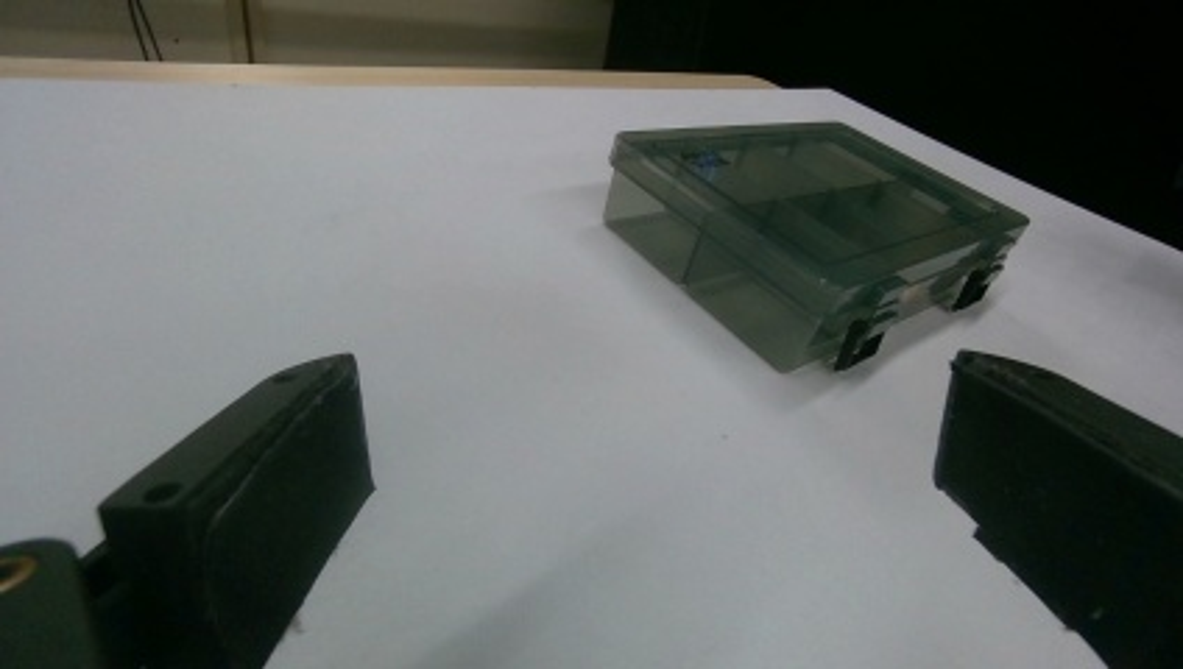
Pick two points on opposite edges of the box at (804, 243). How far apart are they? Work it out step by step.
Actual span ≈ 17.8 cm
Edges: (611, 147), (928, 305)
Span in pixels = √((928 - 611)² + (305 - 147)²) = 354 px
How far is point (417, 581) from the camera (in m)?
0.15
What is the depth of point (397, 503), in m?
0.17
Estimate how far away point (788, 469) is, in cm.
20.8
